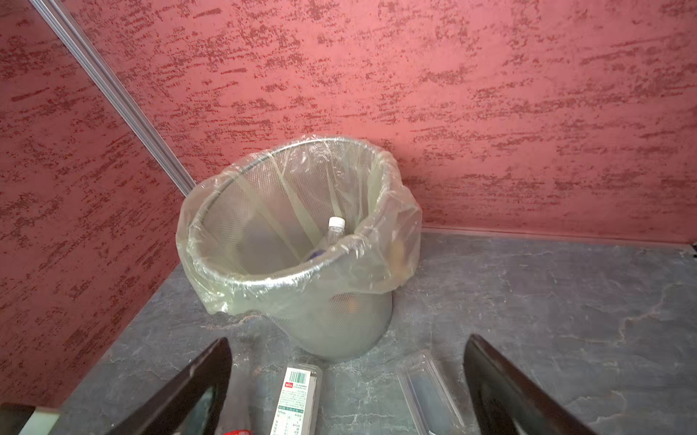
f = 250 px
Input: Would you say the white-capped bottle near (334,231) is closer to the viewer than the bin near (339,312), or farther from the viewer?
Output: Farther.
Input: How should the gripper move sideways to get away from the white-capped bottle near (334,231): to the left or to the right?
Output: Right.
Input: With the white-capped bottle near (334,231) as the fixed target, is the bin near (339,312) moved down or up in the image?
Output: Up.
